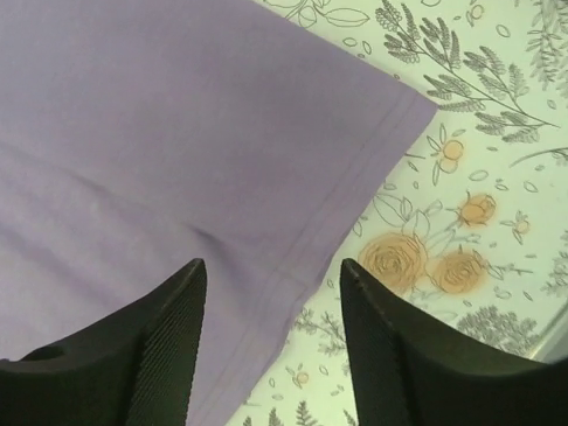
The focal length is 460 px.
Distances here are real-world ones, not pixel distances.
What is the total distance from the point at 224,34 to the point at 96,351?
0.178m

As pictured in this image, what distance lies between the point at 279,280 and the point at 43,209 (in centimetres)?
13.4

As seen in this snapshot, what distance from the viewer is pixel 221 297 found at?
0.266 metres

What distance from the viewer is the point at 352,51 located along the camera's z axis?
0.223m

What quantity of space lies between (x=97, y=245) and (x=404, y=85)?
183 millimetres

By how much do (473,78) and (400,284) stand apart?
0.391 feet

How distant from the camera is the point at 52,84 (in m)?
0.220

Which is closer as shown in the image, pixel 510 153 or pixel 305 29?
pixel 305 29

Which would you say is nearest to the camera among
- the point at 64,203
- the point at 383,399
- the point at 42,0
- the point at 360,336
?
the point at 383,399

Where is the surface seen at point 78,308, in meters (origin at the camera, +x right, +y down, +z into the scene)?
(-0.119, 0.056, 0.263)

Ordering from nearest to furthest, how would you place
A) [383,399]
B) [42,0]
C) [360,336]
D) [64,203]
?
[383,399] < [360,336] < [42,0] < [64,203]

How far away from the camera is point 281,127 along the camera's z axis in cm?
23.3

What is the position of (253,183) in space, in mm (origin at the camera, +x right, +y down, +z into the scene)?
(-16, -15, 243)

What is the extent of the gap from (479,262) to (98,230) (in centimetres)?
21.6

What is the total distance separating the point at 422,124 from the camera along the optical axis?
237mm

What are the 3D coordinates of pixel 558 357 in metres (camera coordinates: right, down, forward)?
(0.178, 0.094, 0.299)

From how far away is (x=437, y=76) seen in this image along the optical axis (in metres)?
0.229

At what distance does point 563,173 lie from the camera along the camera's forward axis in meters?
0.250

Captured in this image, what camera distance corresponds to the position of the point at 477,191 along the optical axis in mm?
252

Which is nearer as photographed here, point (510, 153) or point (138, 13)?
point (138, 13)

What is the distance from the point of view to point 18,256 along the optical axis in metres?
0.250

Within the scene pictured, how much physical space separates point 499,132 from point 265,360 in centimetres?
18.7

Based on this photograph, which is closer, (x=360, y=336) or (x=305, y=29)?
(x=360, y=336)
